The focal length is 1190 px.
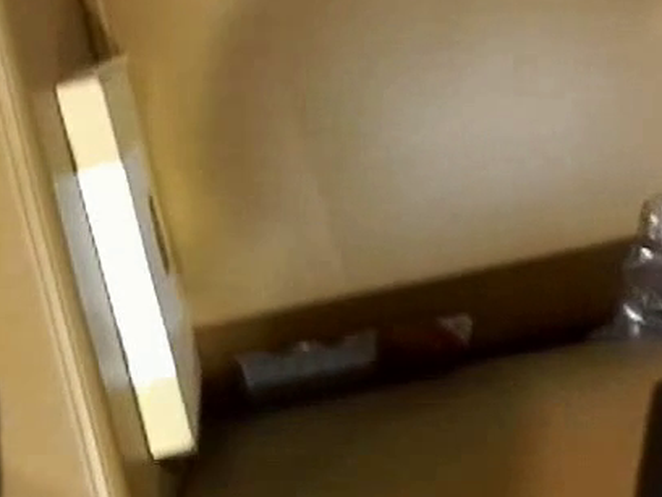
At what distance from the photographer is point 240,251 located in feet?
2.771

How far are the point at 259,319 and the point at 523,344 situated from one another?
0.183 metres

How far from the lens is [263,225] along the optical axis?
0.841 m

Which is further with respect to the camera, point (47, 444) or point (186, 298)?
point (186, 298)

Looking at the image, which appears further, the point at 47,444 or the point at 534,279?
the point at 534,279

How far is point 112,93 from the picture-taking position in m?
0.703

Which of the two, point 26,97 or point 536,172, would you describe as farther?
point 536,172

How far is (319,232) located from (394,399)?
126mm

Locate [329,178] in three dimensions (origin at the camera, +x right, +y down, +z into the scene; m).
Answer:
(-0.003, -0.048, 0.833)

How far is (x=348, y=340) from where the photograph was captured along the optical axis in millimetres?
859

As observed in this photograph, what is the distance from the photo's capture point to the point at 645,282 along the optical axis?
83.5 centimetres

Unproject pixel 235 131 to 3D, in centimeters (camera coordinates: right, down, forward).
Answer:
(-6.7, -8.1, 82.9)

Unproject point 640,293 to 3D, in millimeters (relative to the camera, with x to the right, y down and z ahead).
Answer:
(199, 31, 838)

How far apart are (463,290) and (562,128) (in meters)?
0.125

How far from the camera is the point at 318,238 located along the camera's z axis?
842 millimetres

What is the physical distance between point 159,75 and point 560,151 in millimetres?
272

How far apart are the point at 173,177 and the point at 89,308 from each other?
0.734 ft

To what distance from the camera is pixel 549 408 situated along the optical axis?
0.759 meters

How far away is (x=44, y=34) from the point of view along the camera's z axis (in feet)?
2.153

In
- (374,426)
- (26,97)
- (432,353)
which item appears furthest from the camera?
(432,353)

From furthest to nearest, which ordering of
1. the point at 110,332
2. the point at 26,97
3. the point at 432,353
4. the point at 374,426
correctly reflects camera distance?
the point at 432,353 → the point at 374,426 → the point at 110,332 → the point at 26,97

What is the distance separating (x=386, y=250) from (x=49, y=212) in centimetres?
30.9

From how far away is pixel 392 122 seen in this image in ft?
2.704
